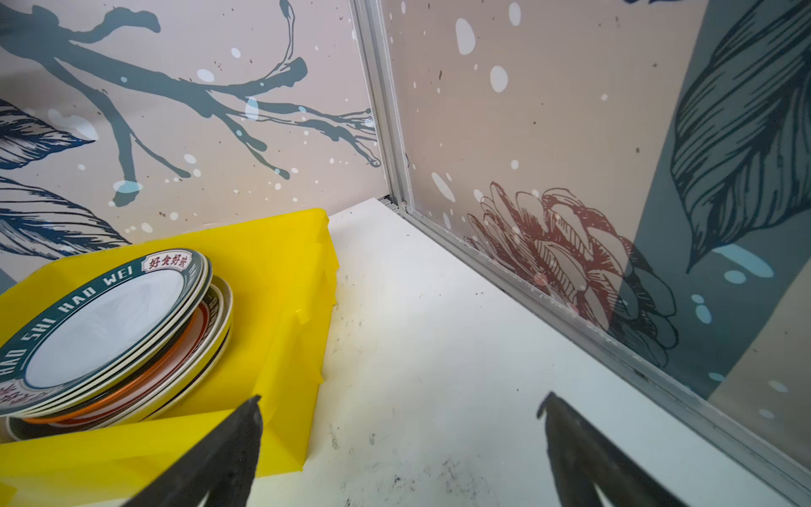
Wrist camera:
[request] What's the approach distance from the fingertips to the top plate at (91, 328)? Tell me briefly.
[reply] 17.2 cm more.
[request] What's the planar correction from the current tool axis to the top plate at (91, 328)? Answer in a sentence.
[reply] The in-plane displacement from the gripper axis to the top plate at (91, 328) amounts to 32.4 cm to the left and 11.5 cm down.
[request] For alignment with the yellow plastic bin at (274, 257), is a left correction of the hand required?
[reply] Yep
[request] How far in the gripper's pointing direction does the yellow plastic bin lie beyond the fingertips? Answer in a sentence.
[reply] I'd say 26.8 cm.
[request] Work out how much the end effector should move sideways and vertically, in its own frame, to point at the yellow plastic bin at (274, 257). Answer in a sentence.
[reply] It's 16.5 cm to the left and 8.9 cm down in the gripper's frame.
